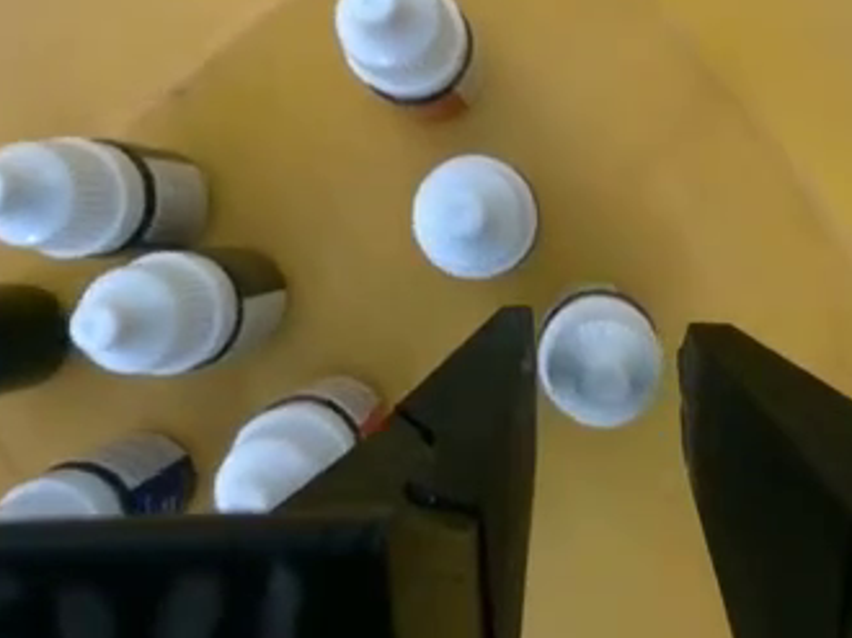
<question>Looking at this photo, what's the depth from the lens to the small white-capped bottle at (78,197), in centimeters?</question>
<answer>11.4</answer>
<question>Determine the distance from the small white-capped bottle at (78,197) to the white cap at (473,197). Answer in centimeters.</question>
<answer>5.6</answer>
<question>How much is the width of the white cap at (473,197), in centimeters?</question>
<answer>1.6</answer>
